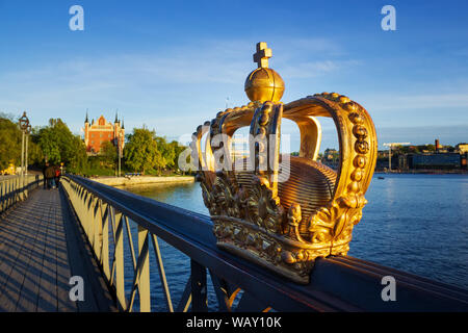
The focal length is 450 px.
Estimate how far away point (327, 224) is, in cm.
347.2
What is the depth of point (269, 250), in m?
3.518
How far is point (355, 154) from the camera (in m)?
3.467
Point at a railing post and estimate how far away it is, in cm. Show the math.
Location: (120, 260)
Endpoints: (112, 207), (122, 309)
Size in the image = √((122 - 112)² + (309 - 207)²) = 102 px
True size ≈ 95.0 cm
Depth = focal length × true size / size in the image = 450 × 95.0 / 102 = 419.1 cm
